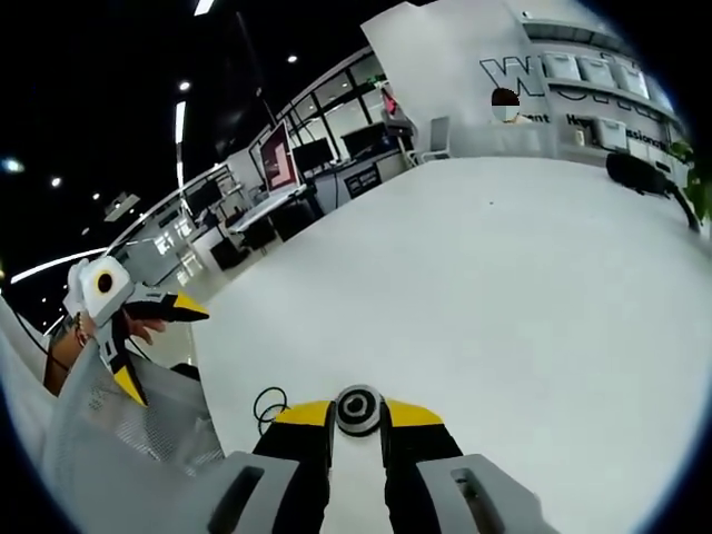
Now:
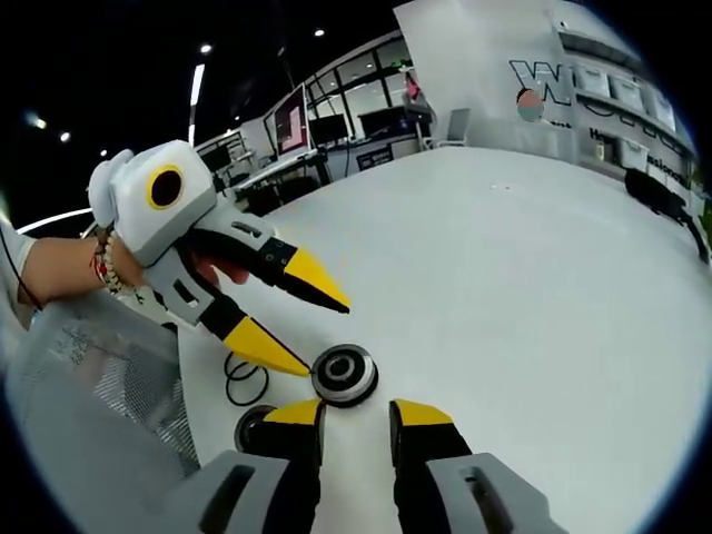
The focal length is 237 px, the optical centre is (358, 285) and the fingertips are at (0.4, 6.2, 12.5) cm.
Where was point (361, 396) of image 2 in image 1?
[374, 426]
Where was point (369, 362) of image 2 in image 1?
[378, 396]
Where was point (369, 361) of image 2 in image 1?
[378, 395]
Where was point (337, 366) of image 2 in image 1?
[353, 405]
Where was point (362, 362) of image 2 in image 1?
[372, 398]
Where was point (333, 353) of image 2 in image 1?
[349, 393]
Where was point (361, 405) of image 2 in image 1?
[374, 433]
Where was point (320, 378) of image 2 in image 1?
[340, 414]
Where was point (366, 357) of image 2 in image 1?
[375, 394]
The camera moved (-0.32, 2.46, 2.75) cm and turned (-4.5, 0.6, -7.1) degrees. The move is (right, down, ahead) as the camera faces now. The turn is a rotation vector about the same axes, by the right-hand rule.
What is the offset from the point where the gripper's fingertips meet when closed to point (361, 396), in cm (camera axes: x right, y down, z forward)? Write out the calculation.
Same point in image 1: (374, 426)
Lens distortion: too large to triangulate
Depth by eye ~ 13.1 cm
Right of the camera ~ 0.2 cm
Down from the camera ~ 6.7 cm
Offset = (right, down, depth) - fingertips = (0.2, 6.7, 13.1) - (0.4, 6.2, 12.5) = (-0.2, 0.5, 0.6) cm
Between the fingers? maybe
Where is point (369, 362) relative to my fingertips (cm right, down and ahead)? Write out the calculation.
Same point in image 1: (378, 396)
Lens distortion: too large to triangulate
Depth by eye ~ 14.3 cm
Right of the camera ~ 0.7 cm
Down from the camera ~ 4.8 cm
Offset = (right, down, depth) - fingertips = (0.7, 4.8, 14.3) - (0.4, 6.2, 12.5) = (0.3, -1.4, 1.8) cm
Between the fingers? no
